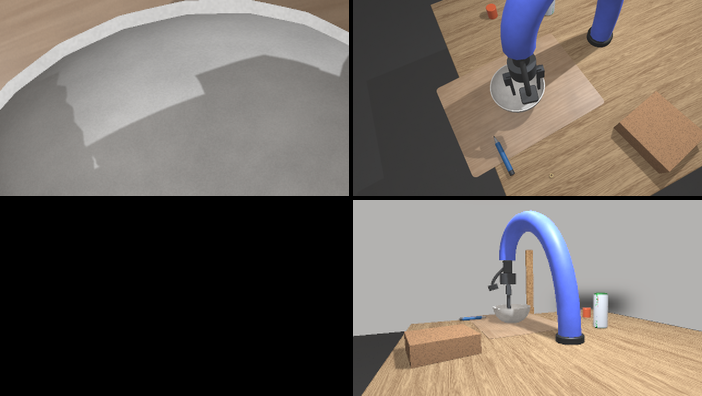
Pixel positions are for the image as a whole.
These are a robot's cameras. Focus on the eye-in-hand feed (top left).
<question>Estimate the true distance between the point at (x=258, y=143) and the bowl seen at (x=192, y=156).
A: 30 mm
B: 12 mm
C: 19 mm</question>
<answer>A</answer>
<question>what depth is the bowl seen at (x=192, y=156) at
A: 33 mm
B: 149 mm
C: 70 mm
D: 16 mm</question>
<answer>B</answer>
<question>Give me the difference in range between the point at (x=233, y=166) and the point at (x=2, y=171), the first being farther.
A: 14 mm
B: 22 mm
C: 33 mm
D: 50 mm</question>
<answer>D</answer>
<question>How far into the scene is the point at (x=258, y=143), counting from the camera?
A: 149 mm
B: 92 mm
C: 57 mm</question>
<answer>A</answer>
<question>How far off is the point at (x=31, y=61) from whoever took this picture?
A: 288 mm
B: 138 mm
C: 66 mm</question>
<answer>B</answer>
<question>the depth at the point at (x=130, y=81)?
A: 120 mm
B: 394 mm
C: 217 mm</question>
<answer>A</answer>
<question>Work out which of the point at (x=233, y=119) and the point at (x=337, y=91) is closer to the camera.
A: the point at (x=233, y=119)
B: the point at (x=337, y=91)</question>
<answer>B</answer>
